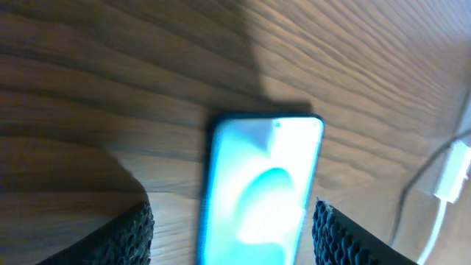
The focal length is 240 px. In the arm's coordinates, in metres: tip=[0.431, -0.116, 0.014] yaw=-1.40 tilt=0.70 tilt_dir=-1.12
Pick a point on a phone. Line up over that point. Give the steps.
Phone: pixel (266, 146)
Going straight down, the gripper lands at: (214, 201)
Gap right in the image ≈ 0.029 m
Gap up in the image ≈ 0.020 m
Image right, in the arm's axes = (cos(yaw), sin(yaw)) = (cos(-1.40), sin(-1.40)) = (0.170, -0.985)
Image up, in the arm's axes = (-sin(yaw), cos(yaw)) = (0.985, 0.170)
Move = gap right × image right + gap up × image up = 0.029 × (0.170, -0.985) + 0.020 × (0.985, 0.170) = (0.025, -0.025) m
New position = tip + move = (0.431, -0.116) + (0.025, -0.025) = (0.456, -0.141) m
Distance to move = √(0.025² + (-0.025)²) = 0.035 m
Lined up before the move (within 0.02 m)? 0.035 ≥ 0.02, so no
